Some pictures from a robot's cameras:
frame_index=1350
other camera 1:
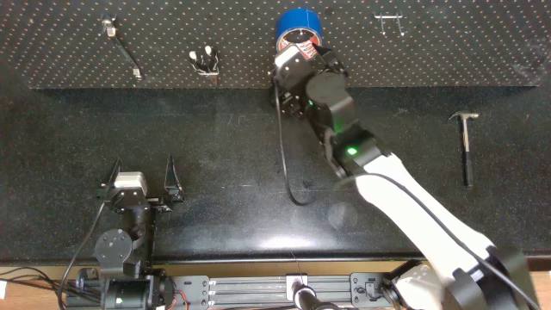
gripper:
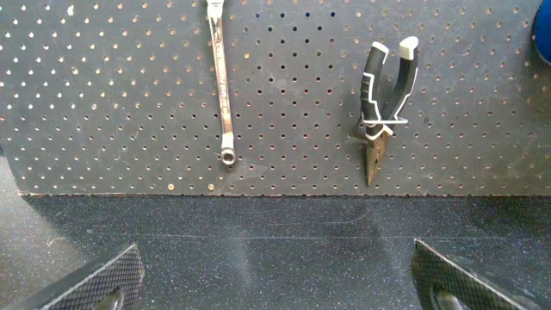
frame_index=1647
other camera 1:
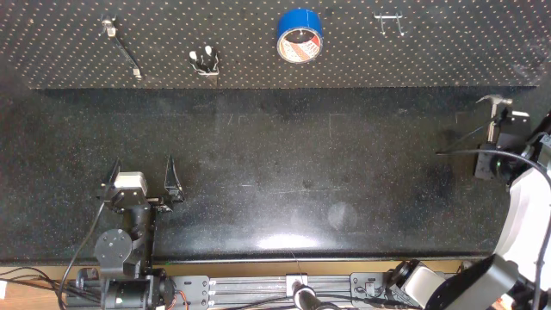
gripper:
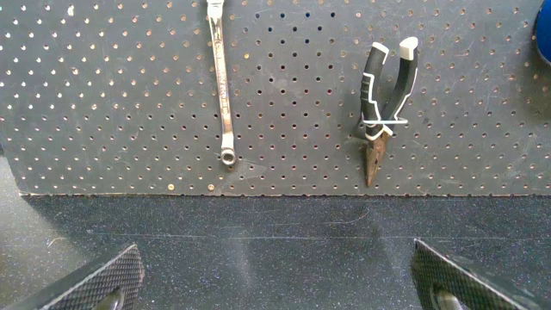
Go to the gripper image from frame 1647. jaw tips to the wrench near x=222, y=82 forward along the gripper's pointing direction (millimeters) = 236
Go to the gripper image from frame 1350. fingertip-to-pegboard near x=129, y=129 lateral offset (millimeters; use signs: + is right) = -186
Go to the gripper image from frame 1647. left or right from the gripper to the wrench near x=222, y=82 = left
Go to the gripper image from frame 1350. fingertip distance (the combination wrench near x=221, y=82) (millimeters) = 246
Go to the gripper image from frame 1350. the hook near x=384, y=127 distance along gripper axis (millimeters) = 213
